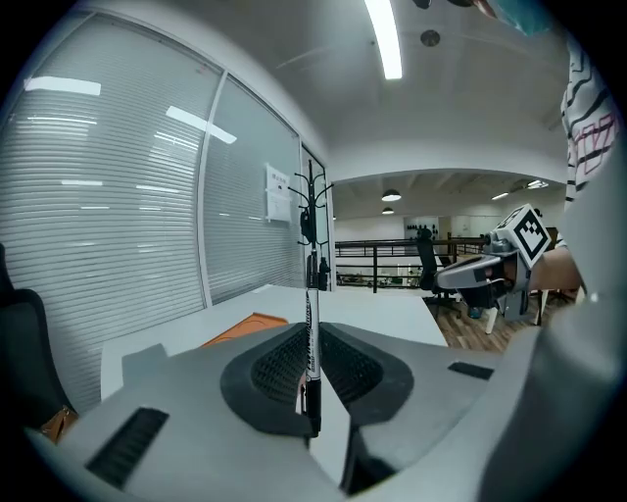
**What's the straight distance from pixel (x=424, y=271) over to pixel (x=313, y=122)?
1. 2.76 m
2. 5.98 m**
1. 2.76 m

**What's the z-distance of pixel (x=302, y=270) from the camera?
1. 3.30 m
2. 1.61 m**
2. 1.61 m

**Say the depth of pixel (x=217, y=283).
1. 1.52 m
2. 3.04 m
3. 6.09 m
4. 0.76 m**
4. 0.76 m

**How far from pixel (x=272, y=237) is pixel (x=217, y=283)?
1. 0.13 m
2. 0.57 m
3. 0.27 m**
2. 0.57 m

**Estimate depth: pixel (x=313, y=122).
1. 3.00 m
2. 1.95 m
3. 4.62 m**
2. 1.95 m

**Depth check: is pixel (x=327, y=214) in front of pixel (x=280, y=234) from the camera's point of view?
1. No
2. Yes**
1. No

